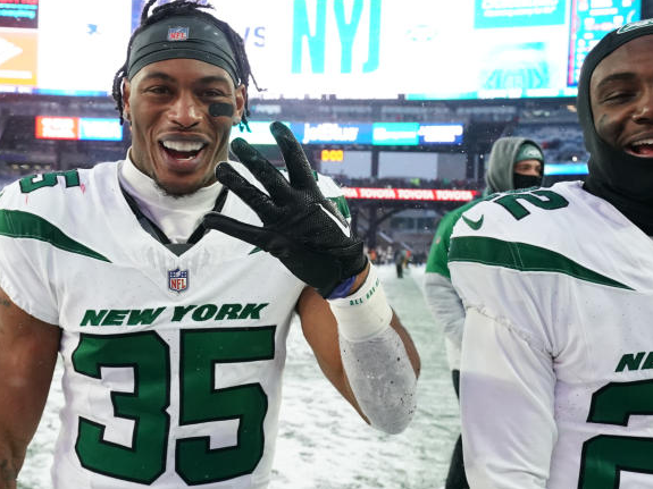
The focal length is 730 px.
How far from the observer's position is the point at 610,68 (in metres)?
1.52

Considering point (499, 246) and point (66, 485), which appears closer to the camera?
point (499, 246)

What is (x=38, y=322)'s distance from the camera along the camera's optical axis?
1.77 m

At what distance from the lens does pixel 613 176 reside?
1.53 metres

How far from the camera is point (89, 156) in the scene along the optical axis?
125 feet

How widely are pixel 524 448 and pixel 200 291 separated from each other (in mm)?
813

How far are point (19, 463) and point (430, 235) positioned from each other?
2174 inches

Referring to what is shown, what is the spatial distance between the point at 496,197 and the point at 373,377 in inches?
19.0

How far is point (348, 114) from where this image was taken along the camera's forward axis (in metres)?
49.5

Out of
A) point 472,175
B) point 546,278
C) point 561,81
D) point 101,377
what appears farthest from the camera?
point 472,175

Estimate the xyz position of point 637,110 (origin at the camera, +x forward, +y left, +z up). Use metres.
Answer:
(1.50, -0.66, 0.28)

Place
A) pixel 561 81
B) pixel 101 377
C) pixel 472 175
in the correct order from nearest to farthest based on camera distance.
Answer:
pixel 101 377 → pixel 561 81 → pixel 472 175

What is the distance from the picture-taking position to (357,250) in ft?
4.91

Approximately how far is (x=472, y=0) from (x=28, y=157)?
23.9 meters

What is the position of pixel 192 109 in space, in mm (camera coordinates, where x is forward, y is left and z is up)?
(1818, 329, 334)

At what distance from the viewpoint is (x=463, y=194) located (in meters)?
33.6

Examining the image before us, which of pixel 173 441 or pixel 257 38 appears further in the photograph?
pixel 257 38

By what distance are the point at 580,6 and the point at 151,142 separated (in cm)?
3127

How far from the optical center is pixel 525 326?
1.41m

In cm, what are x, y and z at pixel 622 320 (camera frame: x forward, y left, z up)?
(141, -58, -15)

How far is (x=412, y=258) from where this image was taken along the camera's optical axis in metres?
52.2

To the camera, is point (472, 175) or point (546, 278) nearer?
point (546, 278)

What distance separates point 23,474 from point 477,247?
356 centimetres
